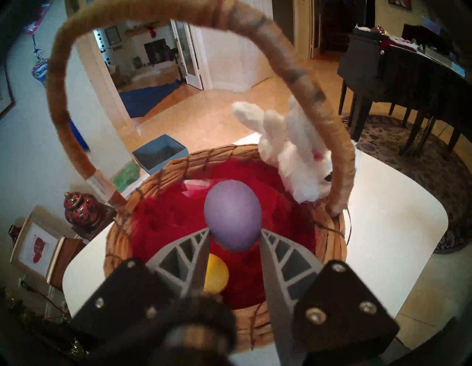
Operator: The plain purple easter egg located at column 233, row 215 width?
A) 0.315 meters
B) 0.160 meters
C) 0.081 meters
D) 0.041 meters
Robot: D
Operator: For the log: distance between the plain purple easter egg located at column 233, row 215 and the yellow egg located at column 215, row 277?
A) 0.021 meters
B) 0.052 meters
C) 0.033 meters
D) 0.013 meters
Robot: B
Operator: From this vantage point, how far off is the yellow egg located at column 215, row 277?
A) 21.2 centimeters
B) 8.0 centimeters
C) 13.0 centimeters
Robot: C
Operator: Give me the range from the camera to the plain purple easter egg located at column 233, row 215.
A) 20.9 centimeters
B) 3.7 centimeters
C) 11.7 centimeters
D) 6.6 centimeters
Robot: C
